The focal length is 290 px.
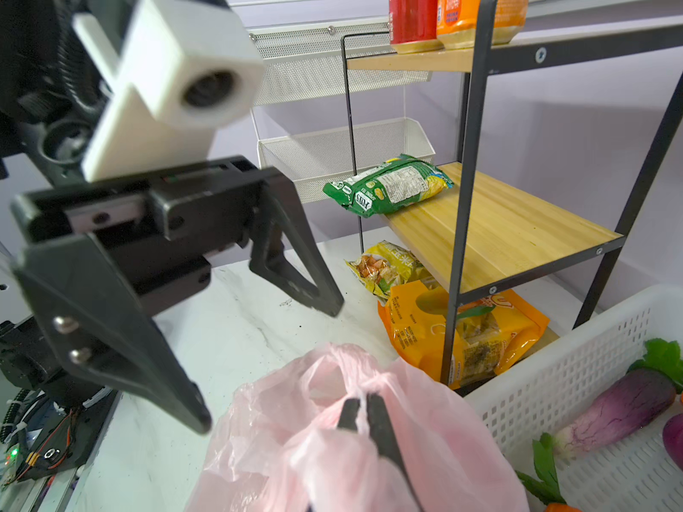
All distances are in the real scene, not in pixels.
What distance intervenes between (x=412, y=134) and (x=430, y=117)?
0.097 meters

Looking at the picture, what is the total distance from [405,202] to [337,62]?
23.5cm

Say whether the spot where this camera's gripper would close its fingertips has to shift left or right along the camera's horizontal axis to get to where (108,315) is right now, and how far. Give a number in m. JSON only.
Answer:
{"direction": "left", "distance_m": 0.084}

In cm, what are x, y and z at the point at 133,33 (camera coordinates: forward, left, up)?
(8.3, 5.8, 5.9)

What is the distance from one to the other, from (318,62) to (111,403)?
544 mm

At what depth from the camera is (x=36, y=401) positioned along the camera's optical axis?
446mm

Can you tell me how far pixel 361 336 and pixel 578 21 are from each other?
53.2 centimetres

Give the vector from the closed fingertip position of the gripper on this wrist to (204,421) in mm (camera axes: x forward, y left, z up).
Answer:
(10, 53, -6)

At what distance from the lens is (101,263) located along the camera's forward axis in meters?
0.107

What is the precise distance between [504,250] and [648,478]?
0.779 feet

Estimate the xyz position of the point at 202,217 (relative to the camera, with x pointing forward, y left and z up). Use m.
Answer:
(0.148, 0.068, 0.018)

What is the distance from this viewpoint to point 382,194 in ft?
1.225

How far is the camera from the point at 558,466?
0.901 ft

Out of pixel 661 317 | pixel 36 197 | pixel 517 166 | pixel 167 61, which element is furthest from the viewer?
pixel 517 166

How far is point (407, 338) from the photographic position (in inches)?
14.33

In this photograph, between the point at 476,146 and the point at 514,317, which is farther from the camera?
the point at 514,317

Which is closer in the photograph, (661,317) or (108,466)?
(661,317)

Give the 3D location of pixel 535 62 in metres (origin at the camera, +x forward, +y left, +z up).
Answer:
(0.159, -0.115, 0.107)

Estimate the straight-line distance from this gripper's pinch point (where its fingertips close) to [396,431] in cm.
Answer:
1.5

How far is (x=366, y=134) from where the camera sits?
0.612 metres

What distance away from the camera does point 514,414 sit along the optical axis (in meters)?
0.263

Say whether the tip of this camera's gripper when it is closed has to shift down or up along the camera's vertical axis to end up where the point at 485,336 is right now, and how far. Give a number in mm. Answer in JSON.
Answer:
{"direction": "down", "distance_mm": 40}

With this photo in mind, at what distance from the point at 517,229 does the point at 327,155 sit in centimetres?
42.1

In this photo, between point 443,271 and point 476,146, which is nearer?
point 476,146

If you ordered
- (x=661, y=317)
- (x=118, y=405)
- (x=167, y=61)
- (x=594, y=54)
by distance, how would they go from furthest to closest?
1. (x=118, y=405)
2. (x=661, y=317)
3. (x=594, y=54)
4. (x=167, y=61)

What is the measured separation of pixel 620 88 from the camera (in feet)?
1.173

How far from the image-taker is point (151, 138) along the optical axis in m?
0.119
